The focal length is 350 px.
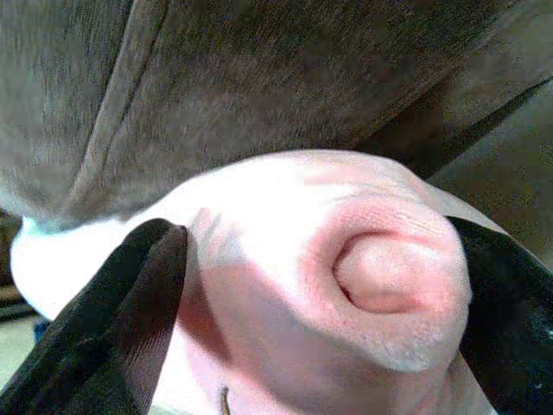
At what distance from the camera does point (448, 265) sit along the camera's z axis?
70 mm

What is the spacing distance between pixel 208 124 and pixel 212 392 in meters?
0.077

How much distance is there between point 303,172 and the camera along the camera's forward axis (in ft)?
0.293

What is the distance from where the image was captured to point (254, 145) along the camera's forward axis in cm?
12.4

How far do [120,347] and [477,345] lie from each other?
2.76 inches

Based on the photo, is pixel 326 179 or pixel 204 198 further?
pixel 204 198

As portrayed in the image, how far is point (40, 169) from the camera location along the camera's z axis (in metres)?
0.116

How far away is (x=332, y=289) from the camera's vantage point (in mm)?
66

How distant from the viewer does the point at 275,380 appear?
0.241 ft

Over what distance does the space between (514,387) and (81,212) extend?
0.148 meters

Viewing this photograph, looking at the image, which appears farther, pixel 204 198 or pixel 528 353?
pixel 204 198

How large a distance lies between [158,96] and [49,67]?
25 mm

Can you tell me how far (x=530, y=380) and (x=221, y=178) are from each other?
0.087 metres

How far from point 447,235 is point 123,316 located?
2.54 inches

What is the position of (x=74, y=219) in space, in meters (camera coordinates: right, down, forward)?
(-0.086, 0.006, 0.149)

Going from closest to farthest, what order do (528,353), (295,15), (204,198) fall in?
(528,353)
(295,15)
(204,198)

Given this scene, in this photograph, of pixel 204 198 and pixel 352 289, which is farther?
pixel 204 198

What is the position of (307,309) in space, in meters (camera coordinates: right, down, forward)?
(0.006, 0.019, 0.064)

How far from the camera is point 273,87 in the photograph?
4.13 inches

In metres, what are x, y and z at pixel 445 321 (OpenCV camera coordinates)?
(0.033, 0.022, 0.067)

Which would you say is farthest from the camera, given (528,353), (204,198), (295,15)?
(204,198)

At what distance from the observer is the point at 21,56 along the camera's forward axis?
3.10 inches

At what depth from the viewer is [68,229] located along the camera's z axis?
0.536 ft
